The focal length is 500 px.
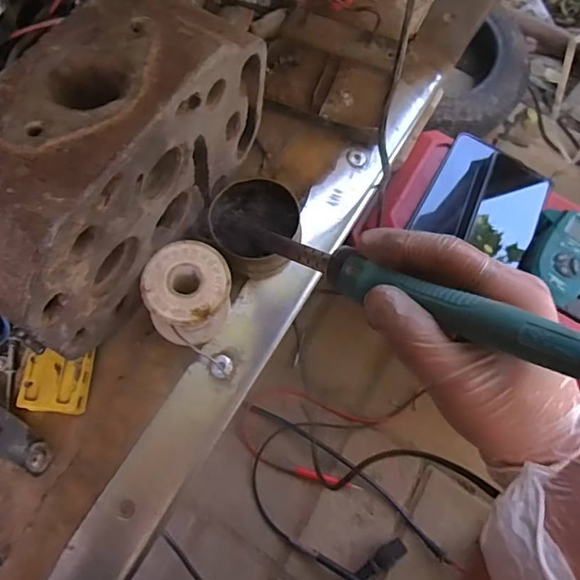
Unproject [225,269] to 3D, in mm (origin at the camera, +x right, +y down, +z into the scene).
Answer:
(-42, -14, 312)

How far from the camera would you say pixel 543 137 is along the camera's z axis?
0.85 m

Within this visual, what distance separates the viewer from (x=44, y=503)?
30.3cm

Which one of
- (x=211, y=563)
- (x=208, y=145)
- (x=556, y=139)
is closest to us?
(x=208, y=145)

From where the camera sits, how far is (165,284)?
30.1 cm

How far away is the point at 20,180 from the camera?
0.20m

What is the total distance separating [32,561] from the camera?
0.970ft

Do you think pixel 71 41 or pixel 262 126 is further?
pixel 262 126

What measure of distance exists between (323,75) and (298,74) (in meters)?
0.02

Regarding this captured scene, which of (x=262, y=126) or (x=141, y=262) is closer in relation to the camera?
(x=141, y=262)

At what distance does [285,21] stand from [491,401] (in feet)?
1.11

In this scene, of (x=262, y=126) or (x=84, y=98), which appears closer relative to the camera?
(x=84, y=98)

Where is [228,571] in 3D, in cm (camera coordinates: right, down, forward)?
(-7.4, 31.4, 60.2)

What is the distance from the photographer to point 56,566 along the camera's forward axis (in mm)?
297

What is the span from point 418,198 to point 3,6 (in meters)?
0.44

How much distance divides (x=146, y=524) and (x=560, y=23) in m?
1.04

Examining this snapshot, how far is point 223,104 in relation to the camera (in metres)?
0.27

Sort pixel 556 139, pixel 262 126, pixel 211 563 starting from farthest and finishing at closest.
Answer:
pixel 556 139, pixel 211 563, pixel 262 126

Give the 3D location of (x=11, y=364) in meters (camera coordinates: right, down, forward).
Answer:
(-0.186, 0.049, 0.320)

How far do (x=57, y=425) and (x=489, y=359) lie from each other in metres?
0.26

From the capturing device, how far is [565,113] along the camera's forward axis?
33.82 inches

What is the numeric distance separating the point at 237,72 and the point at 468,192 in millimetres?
362

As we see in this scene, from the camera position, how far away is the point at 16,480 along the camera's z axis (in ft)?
1.00
